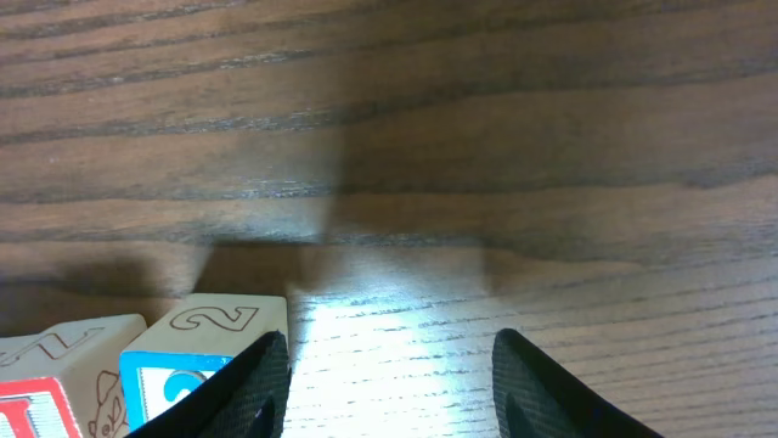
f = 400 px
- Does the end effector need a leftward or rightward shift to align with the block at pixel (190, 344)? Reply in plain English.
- For alignment with the block at pixel (190, 344), the direction of travel is left.
